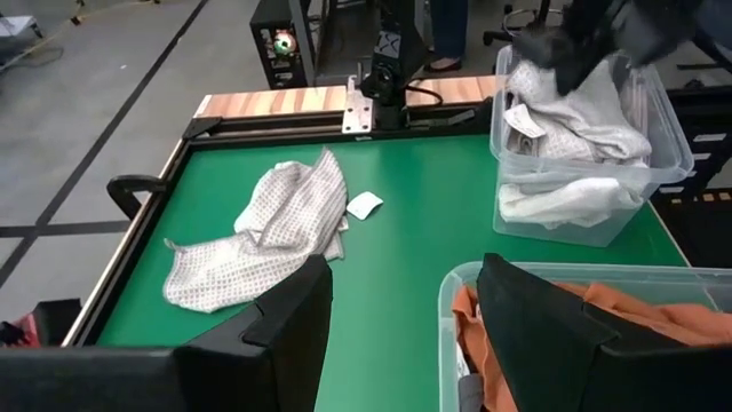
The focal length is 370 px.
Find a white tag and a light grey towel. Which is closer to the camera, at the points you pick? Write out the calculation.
White tag: pixel (517, 116), depth ≈ 43.7 cm
Light grey towel: pixel (227, 269), depth ≈ 48.2 cm
Depths: 43.7 < 48.2
Closer: white tag
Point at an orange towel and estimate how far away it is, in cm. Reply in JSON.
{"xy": [700, 326], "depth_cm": 27.0}
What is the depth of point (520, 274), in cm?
8.9
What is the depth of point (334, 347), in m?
0.418
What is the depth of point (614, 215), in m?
0.417
